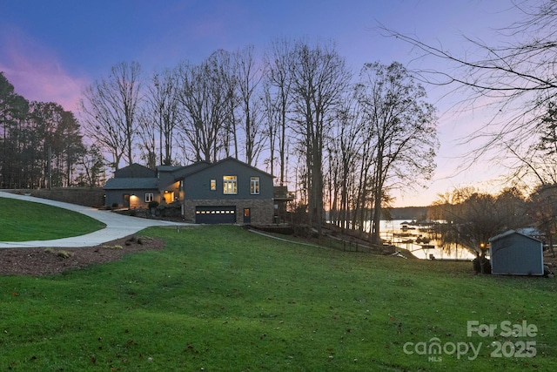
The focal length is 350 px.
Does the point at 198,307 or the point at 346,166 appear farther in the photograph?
the point at 346,166

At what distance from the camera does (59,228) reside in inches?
831

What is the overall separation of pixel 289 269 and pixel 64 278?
325 inches

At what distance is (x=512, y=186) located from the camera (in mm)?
3053

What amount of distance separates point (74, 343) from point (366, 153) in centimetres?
3305

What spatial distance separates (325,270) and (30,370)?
39.3 ft

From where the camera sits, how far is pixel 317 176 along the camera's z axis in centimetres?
3344

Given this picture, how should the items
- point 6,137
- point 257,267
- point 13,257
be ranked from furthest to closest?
point 6,137 > point 257,267 > point 13,257

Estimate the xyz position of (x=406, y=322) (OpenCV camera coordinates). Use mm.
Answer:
(2912, 3120, 7895)

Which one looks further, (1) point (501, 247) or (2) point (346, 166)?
(2) point (346, 166)

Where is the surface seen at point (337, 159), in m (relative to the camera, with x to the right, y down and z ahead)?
(7.28, -3.24, 42.84)

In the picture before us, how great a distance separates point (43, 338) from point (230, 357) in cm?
318

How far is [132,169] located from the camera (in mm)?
45625

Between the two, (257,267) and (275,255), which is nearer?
(257,267)

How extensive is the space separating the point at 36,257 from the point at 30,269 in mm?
1343

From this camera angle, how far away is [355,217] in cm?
3844

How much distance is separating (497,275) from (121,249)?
19.1m

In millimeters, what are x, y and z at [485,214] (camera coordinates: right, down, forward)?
(12828, 1782, 21453)

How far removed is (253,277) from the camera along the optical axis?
12203 millimetres

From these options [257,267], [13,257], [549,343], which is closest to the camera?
[549,343]

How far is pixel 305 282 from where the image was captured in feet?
40.0

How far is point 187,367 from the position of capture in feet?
16.8

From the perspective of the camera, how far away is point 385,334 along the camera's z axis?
6.99 metres
